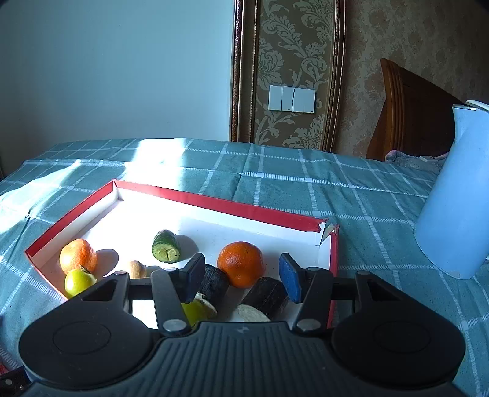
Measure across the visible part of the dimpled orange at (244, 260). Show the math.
Physical size ≈ 3.8 cm
Edges: (227, 275), (259, 248)
Size in the image = √((259 − 227)² + (275 − 248)²) = 42 px
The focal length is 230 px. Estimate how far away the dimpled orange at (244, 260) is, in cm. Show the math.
Depth = focal length × physical size / size in the image = 230 × 3.8 / 42 = 20.8 cm
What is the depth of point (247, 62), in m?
0.635
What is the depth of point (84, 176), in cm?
39.7
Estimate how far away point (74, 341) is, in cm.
3.9
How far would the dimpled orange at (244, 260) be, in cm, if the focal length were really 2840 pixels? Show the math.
Depth = focal length × physical size / size in the image = 2840 × 3.8 / 42 = 257.0 cm
